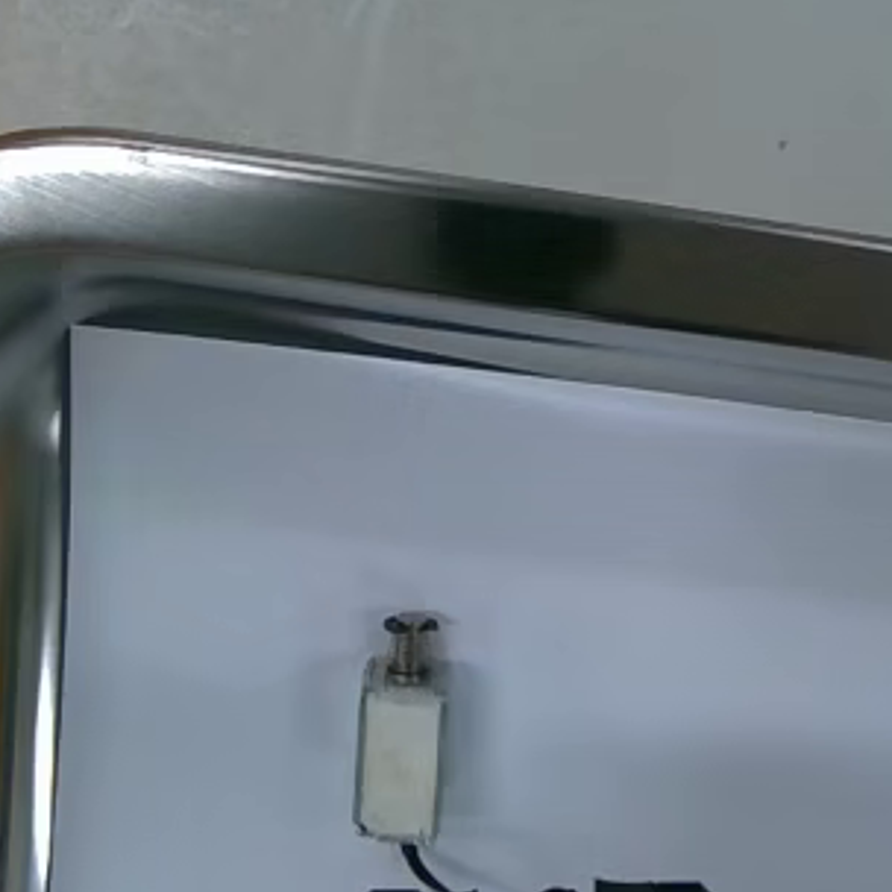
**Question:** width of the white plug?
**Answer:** about 0.011 m

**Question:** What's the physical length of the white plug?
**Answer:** about 0.028 m

